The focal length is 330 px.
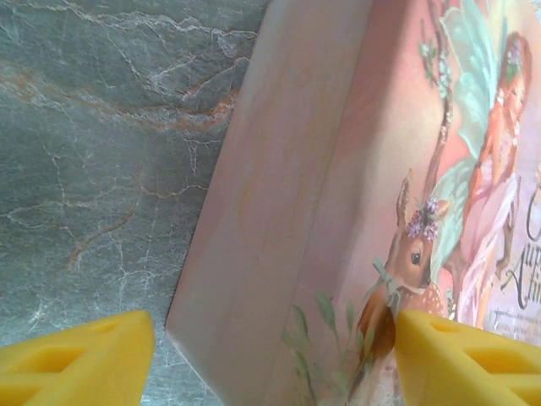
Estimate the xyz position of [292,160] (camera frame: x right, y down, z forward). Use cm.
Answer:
(0.8, -1.3, 10.1)

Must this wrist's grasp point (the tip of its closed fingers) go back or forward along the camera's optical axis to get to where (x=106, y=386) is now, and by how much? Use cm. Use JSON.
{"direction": "back", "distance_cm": 2.4}

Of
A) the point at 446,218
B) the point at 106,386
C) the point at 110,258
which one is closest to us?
the point at 106,386

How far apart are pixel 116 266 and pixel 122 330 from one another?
5.6 centimetres

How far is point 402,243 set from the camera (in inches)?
3.46

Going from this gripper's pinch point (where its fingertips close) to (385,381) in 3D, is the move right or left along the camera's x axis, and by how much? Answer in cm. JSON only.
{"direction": "right", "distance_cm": 3.1}

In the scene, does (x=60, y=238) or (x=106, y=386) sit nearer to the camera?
(x=106, y=386)

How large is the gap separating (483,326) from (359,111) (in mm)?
108

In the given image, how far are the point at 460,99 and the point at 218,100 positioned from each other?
0.094 m

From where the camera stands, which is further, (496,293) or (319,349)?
(496,293)

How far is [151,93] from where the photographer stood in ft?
0.426

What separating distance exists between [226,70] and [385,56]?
0.083 meters

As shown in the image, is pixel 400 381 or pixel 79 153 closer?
pixel 400 381

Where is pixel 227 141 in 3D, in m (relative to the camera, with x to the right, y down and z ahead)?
(-0.017, -0.027, 0.145)

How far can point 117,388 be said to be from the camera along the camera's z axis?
2.93 inches

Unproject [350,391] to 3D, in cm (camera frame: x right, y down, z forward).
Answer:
(2.0, 4.6, 8.0)

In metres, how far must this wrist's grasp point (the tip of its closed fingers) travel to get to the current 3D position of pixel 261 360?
0.010

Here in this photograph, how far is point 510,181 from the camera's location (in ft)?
0.435

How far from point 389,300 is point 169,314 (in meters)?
0.094

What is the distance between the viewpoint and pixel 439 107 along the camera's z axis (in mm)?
93

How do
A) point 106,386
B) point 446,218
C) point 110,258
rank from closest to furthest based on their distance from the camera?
point 106,386, point 446,218, point 110,258

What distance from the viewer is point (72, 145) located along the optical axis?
0.116 metres

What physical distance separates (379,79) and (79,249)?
113 millimetres

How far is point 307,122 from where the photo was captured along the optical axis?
0.100m

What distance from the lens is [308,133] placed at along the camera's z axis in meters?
0.098

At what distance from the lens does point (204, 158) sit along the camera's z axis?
0.146 m

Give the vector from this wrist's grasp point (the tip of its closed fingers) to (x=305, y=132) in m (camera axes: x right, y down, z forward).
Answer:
(0.011, -0.056, 0.006)
